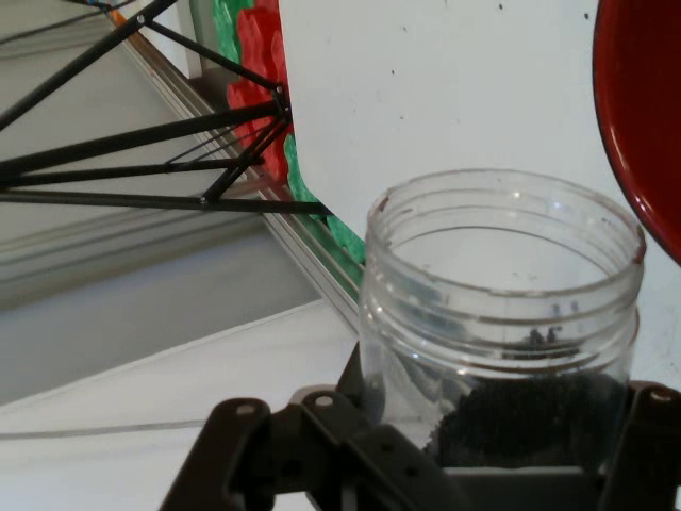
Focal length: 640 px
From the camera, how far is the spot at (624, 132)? about 24.2 centimetres
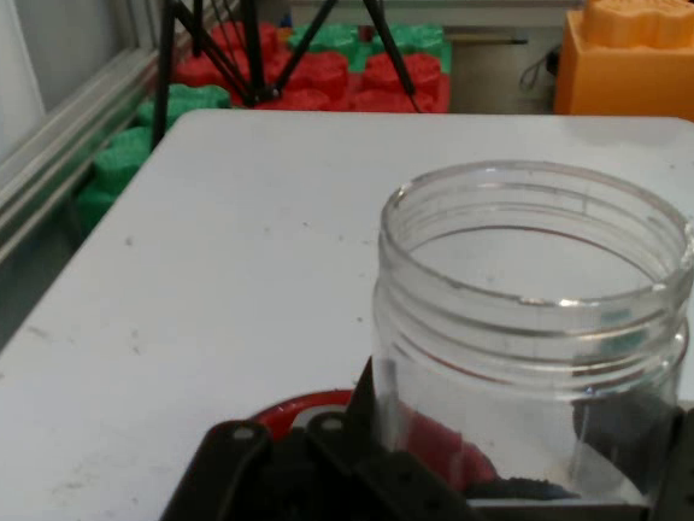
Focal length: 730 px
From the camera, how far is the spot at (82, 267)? about 61.9 centimetres
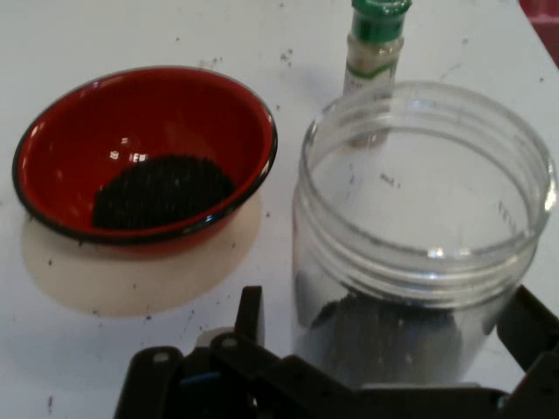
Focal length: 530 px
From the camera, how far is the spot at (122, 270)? about 32.8 centimetres
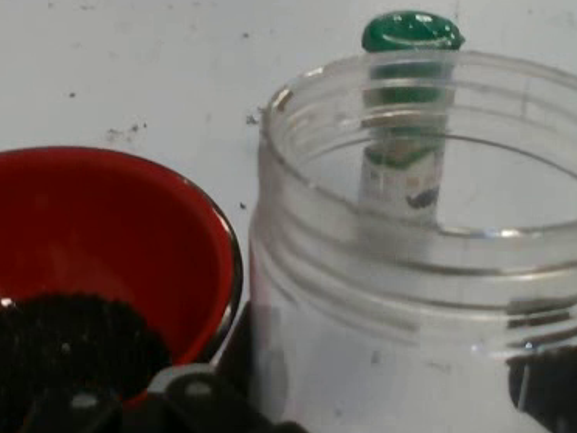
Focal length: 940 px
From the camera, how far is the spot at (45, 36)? about 56.8 centimetres
